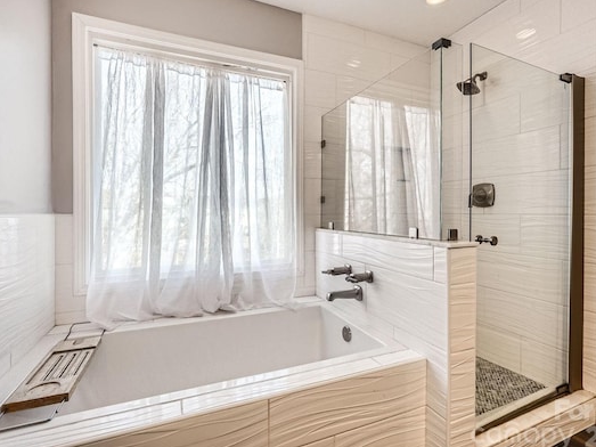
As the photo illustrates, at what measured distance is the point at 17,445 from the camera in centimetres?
75

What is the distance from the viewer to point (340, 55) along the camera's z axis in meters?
1.99

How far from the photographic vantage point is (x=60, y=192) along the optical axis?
1.50 metres

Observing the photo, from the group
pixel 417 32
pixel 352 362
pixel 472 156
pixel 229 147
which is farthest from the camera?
pixel 417 32

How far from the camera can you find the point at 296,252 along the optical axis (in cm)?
190

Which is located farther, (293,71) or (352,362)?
(293,71)

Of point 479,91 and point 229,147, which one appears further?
point 229,147

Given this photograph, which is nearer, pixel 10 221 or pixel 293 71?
pixel 10 221

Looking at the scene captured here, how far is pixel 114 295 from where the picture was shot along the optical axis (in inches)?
60.0

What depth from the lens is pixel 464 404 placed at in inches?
41.4

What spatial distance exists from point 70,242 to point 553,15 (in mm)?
2683

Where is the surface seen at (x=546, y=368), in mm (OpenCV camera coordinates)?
(1242, 724, 1495)

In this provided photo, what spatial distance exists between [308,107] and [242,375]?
1567 mm

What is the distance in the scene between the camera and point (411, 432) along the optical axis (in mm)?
1098

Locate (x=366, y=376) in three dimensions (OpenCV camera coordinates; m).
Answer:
(0.23, 0.52, 1.04)

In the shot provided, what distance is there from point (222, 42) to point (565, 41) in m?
1.78

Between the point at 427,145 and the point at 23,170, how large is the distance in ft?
5.23

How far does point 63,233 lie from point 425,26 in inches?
96.3

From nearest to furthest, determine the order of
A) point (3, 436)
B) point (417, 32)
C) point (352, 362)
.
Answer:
point (3, 436) → point (352, 362) → point (417, 32)

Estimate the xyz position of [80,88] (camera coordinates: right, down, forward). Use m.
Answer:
(-1.03, -0.64, 1.50)

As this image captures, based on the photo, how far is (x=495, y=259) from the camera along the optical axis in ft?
4.99

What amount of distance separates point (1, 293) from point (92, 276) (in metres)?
0.42

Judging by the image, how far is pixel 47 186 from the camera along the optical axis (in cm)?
144
